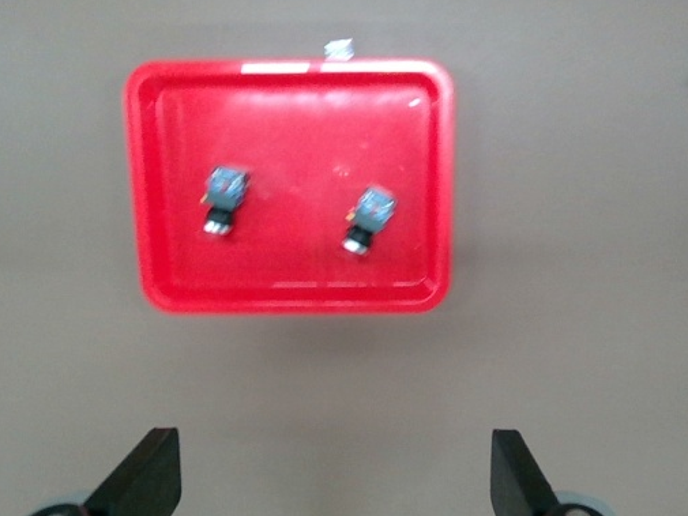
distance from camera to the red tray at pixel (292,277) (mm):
596
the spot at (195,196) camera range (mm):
581
